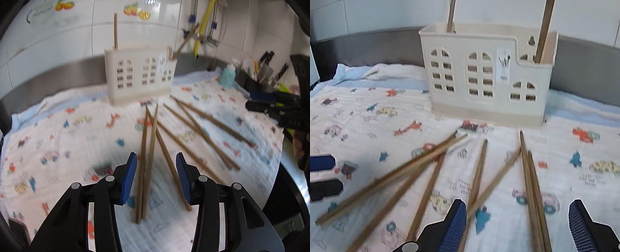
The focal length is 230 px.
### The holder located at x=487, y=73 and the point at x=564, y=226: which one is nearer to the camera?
The point at x=564, y=226.

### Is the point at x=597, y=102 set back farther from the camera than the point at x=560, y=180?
Yes

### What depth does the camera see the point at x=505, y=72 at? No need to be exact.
296mm, roughly.

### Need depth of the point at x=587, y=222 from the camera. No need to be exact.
Around 82mm.

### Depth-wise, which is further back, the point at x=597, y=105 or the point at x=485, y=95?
the point at x=597, y=105

